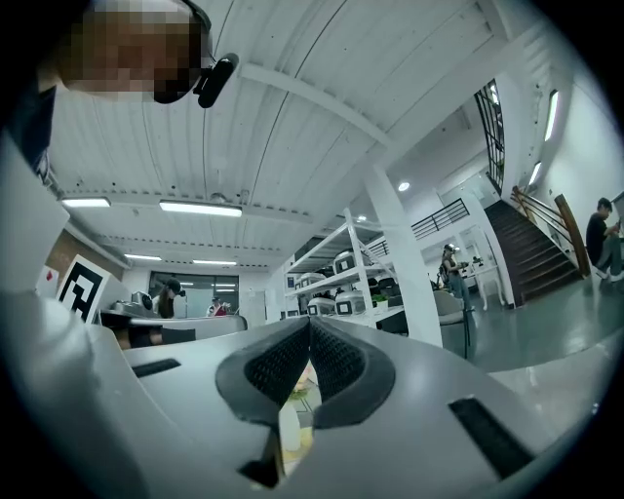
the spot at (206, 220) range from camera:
2.554 meters.
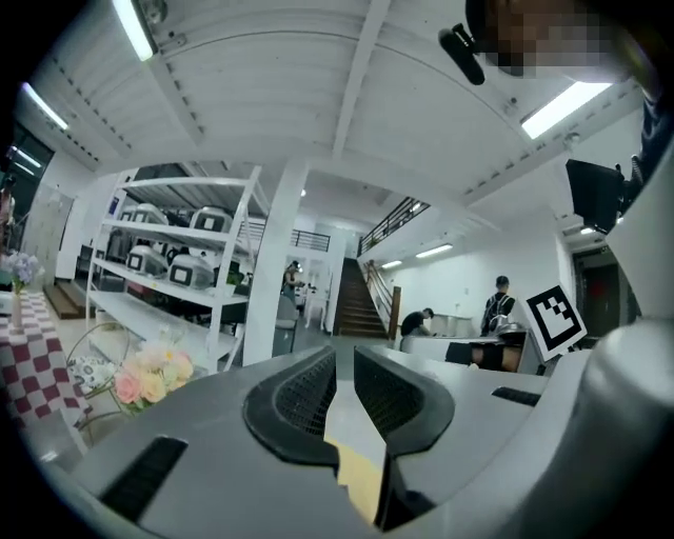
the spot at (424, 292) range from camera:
4.227 meters.
